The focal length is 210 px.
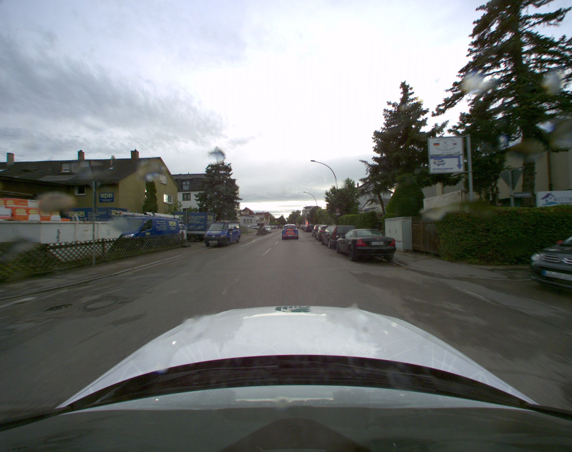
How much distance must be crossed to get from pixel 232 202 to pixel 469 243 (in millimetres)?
27516

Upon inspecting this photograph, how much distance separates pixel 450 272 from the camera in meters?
6.35

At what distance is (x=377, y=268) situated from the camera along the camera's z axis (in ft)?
22.6

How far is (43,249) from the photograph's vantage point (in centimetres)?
861

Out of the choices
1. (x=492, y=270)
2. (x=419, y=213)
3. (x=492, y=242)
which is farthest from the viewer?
(x=419, y=213)

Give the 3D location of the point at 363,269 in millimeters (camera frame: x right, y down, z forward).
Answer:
(2334, 1411, 6818)

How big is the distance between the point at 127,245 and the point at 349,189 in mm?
23405

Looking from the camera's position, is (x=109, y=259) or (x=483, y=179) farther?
(x=109, y=259)

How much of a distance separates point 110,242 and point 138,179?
59.8ft

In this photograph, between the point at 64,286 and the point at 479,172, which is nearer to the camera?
the point at 64,286

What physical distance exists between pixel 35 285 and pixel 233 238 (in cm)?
1329

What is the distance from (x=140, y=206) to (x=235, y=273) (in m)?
24.8

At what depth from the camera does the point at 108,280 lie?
6950 mm

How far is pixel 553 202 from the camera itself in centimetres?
746

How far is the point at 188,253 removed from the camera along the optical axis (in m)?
12.8

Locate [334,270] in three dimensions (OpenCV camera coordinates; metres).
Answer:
(1.40, 1.42, 6.74)

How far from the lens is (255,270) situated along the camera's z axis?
708cm

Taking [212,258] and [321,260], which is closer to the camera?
[321,260]

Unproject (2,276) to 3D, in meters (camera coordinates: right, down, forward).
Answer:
(-9.25, 1.63, 6.88)

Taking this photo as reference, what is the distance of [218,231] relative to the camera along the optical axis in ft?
57.2

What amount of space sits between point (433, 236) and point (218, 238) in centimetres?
1416

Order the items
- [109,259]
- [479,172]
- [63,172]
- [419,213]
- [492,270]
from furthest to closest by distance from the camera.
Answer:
1. [63,172]
2. [419,213]
3. [109,259]
4. [479,172]
5. [492,270]

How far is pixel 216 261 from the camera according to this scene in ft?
30.9
